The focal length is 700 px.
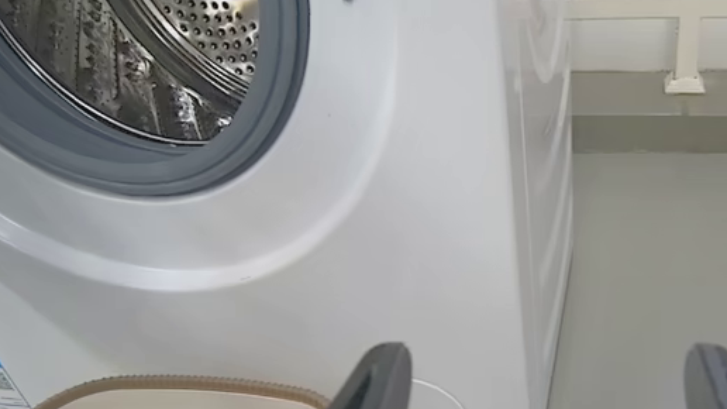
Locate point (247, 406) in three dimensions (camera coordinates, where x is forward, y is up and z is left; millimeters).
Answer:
(609, -170, 94)

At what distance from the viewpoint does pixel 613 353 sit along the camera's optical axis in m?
0.72

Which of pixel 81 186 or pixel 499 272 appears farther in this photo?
pixel 81 186

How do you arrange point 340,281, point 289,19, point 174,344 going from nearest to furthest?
point 289,19
point 340,281
point 174,344

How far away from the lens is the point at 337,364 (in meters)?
0.59

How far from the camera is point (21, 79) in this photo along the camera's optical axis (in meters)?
0.63

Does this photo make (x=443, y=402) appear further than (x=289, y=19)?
Yes

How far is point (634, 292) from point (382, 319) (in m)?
0.41

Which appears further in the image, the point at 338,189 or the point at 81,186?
the point at 81,186

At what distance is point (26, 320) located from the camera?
680 mm

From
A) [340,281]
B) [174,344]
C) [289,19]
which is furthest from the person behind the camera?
[174,344]

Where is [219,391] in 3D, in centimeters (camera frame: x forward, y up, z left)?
(61.7, -15.7, 11.8)

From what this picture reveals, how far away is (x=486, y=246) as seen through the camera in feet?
1.58

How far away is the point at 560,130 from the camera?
0.71m

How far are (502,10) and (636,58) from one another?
3.042 feet

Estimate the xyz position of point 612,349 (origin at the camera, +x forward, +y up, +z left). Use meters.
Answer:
(0.728, -0.159, -0.270)

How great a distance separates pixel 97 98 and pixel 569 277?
1.802ft

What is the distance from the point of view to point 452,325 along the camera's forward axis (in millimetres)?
529

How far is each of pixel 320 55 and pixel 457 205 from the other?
5.13 inches

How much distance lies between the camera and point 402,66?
0.44m

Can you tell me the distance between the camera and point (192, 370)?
2.128 ft

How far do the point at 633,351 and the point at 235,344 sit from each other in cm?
40.9

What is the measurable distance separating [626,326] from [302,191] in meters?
0.43
